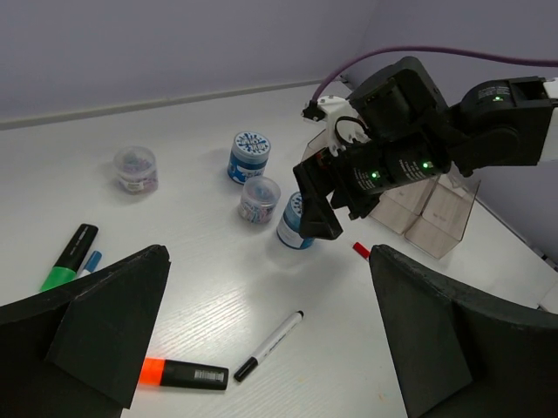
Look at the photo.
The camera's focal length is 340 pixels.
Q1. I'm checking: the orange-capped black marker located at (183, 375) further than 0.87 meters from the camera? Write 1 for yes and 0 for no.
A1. 0

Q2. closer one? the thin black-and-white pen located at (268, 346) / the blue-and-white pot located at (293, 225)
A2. The thin black-and-white pen

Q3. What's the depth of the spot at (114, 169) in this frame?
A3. Roughly 0.494 meters

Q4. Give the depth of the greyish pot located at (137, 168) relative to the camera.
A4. Roughly 0.498 meters

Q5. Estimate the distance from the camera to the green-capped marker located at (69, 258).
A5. Roughly 0.417 meters

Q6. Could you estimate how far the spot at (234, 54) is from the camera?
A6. Roughly 0.728 meters

